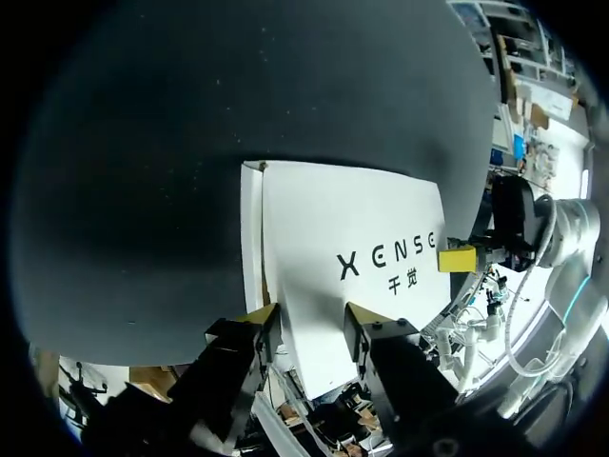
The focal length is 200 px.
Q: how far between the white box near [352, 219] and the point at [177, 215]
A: 12.0 cm
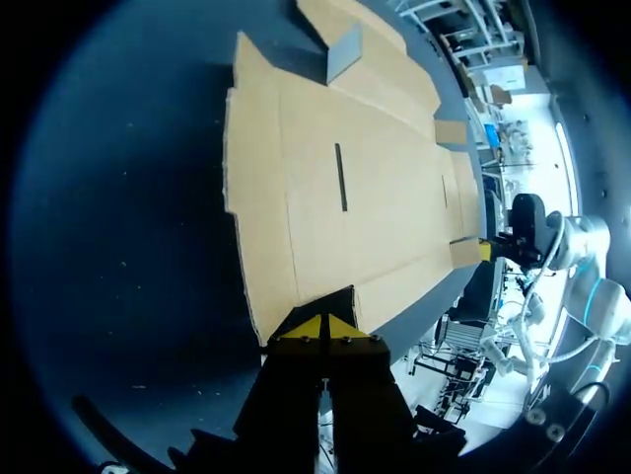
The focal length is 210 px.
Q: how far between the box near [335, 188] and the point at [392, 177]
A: 6.8 cm
